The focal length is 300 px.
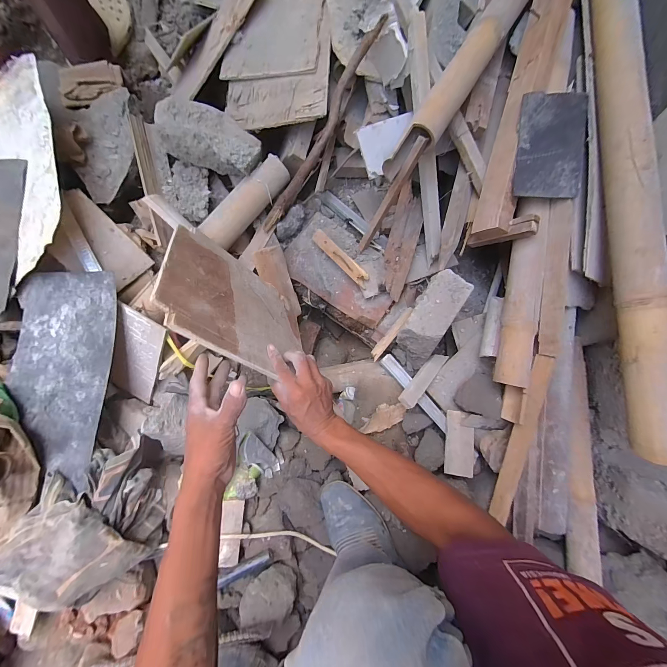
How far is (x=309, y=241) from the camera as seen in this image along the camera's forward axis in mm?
706

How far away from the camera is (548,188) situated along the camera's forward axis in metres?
0.538

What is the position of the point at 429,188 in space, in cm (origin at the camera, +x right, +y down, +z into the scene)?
(20.7, -31.4, 62.8)

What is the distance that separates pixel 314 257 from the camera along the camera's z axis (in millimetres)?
702

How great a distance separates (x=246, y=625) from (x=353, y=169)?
100.9cm

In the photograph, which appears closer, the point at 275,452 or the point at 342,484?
the point at 342,484

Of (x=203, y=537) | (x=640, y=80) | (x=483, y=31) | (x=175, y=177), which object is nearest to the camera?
(x=203, y=537)

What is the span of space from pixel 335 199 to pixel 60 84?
2.364 ft

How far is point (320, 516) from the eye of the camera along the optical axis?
589 mm

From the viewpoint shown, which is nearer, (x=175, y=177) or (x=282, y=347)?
(x=282, y=347)

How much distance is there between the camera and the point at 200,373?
39.1cm

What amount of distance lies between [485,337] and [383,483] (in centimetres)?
41.1

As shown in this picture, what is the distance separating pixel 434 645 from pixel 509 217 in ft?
2.034

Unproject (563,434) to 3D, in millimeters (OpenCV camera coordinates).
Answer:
(444, 194, 572)

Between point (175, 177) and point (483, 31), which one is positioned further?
point (175, 177)

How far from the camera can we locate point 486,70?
592 millimetres

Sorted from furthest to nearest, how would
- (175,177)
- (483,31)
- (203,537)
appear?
(175,177) > (483,31) > (203,537)

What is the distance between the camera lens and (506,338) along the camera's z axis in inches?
21.91

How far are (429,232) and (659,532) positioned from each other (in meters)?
0.677

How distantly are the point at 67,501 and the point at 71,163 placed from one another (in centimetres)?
66.8

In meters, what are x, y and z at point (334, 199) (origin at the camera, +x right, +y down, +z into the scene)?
(0.002, -0.348, 0.753)

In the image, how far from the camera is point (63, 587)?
1.479 ft

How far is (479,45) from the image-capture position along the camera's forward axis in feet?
1.783
